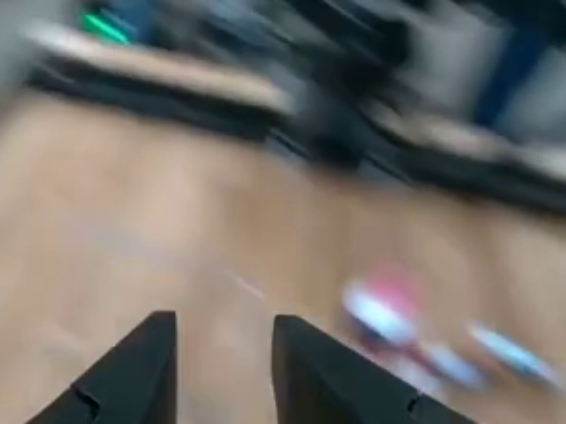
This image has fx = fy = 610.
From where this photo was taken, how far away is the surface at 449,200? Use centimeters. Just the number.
70.1
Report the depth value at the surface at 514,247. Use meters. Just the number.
0.654
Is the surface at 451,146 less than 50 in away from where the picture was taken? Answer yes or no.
yes
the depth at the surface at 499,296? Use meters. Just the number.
0.580
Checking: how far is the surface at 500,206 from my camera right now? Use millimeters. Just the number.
718
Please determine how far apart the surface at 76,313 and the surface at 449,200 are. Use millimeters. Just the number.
436
